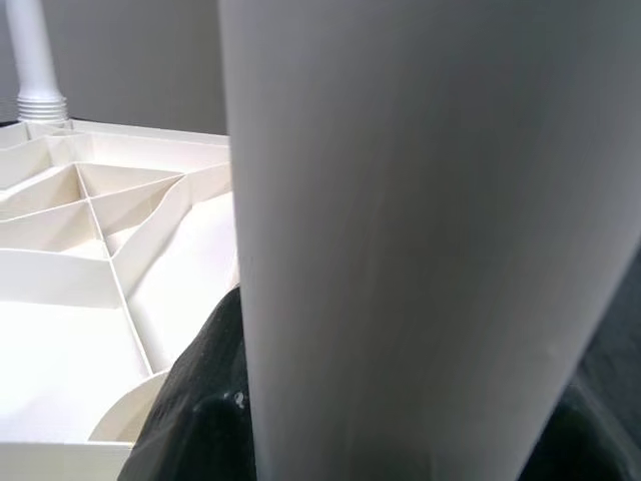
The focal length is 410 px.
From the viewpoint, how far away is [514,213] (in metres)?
0.05

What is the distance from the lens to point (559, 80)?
41 mm

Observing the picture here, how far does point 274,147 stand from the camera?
4.8cm

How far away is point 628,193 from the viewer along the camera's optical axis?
0.05m

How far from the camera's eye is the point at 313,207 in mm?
48

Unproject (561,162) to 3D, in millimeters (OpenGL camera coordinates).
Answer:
(27, 8, -44)

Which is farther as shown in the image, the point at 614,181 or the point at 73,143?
the point at 73,143

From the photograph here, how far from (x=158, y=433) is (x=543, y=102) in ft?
0.21

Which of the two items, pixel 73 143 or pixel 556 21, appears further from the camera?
pixel 73 143

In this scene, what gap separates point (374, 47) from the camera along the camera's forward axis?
3.9cm

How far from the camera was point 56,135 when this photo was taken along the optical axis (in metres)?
0.37

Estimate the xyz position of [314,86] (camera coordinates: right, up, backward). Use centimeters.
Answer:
(-0.1, 1.6, -4.3)

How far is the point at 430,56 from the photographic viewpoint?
0.04m

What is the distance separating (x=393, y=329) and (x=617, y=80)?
37 millimetres

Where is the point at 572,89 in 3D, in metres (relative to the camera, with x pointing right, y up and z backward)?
(0.026, 0.015, -0.041)

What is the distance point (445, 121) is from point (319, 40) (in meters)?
0.01

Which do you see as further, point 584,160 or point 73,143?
point 73,143

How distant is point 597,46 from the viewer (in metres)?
0.04

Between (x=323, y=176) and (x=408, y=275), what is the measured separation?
1.6 cm

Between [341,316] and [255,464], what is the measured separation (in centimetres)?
3.1
